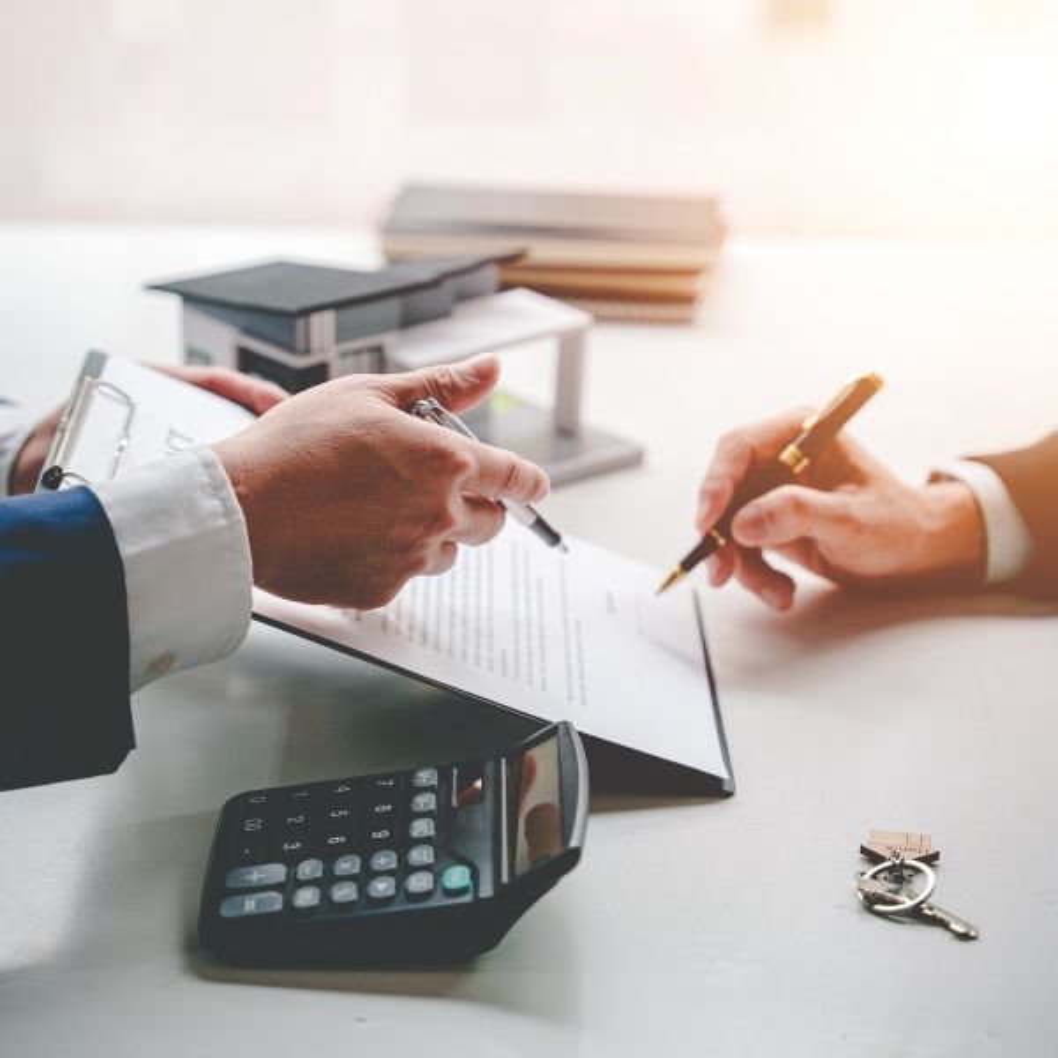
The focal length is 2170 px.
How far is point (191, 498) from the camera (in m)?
0.787
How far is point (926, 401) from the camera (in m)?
1.210
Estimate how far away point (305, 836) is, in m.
0.762
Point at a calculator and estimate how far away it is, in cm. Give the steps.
Location: (397, 859)
Edge pixels: (200, 916), (584, 810)
Size in pixels = √((584 − 200)² + (916 − 810)²) = 398 px
Real size ≈ 13.8 cm
Depth = focal length × real size ÷ size in pixels = 2170 × 13.8 ÷ 398 = 75.2 cm
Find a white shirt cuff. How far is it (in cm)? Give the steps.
Location: (180, 563)
Edge pixels: (175, 455), (186, 667)
Size in pixels = √((186 − 175)² + (667 − 455)²) = 212 px
Real size ≈ 7.7 cm
Depth = focal length × real size ÷ size in pixels = 2170 × 7.7 ÷ 212 = 78.8 cm
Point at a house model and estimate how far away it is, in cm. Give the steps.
Location: (402, 337)
Edge pixels: (152, 284), (639, 450)
Size in pixels = √((639 − 152)² + (450 − 284)²) = 515 px
Real size ≈ 25.7 cm
Depth = focal length × real size ÷ size in pixels = 2170 × 25.7 ÷ 515 = 108.3 cm
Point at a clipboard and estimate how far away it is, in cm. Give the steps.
Location: (596, 646)
Edge pixels: (258, 589), (720, 709)
Size in pixels = √((720 − 258)² + (709 − 589)²) = 477 px
Real size ≈ 19.1 cm
Depth = focal length × real size ÷ size in pixels = 2170 × 19.1 ÷ 477 = 86.9 cm
